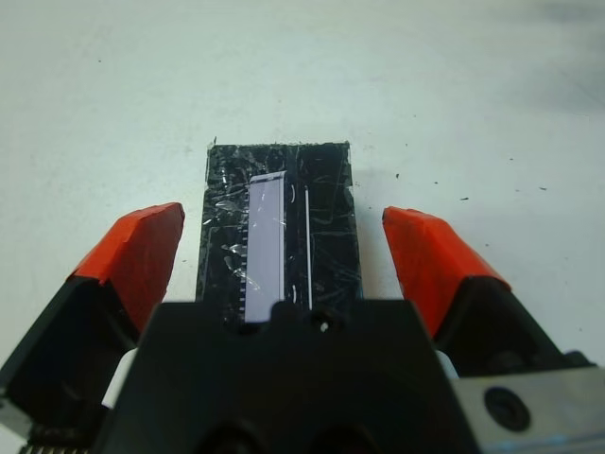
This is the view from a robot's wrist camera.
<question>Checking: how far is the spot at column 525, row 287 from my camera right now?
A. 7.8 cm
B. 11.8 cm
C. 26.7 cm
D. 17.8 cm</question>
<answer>B</answer>
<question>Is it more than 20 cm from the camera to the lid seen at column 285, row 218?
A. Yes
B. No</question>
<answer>B</answer>
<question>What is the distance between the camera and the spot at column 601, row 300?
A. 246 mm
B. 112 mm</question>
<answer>B</answer>
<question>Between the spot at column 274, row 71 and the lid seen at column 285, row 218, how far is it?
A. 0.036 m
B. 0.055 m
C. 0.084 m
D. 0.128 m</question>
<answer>D</answer>
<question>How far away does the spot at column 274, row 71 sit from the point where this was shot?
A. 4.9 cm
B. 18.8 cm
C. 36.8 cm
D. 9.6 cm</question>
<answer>B</answer>
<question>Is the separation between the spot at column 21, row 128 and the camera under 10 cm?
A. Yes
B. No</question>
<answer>B</answer>
